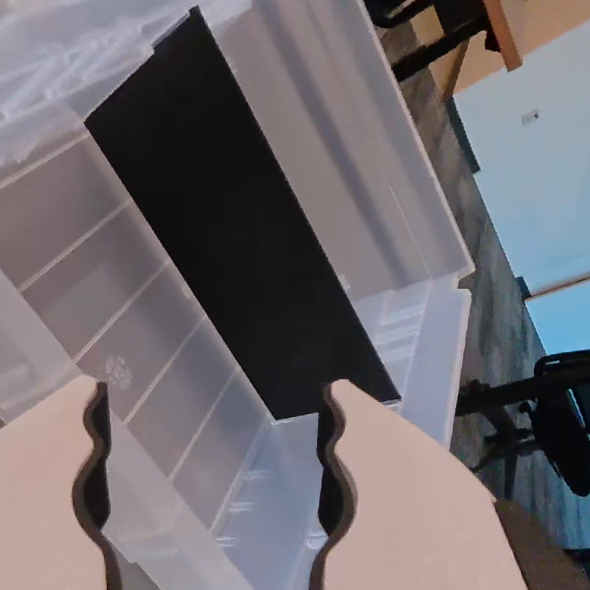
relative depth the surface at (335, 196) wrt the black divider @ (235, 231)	0.120 meters.
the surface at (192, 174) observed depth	0.290 meters.
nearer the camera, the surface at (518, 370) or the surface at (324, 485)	The surface at (324, 485).
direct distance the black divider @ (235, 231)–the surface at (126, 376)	0.086 meters.
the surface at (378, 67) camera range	0.381 meters.
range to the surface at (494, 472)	3.072 meters.
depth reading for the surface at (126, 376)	0.260 meters.
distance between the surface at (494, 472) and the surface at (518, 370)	1.411 meters.
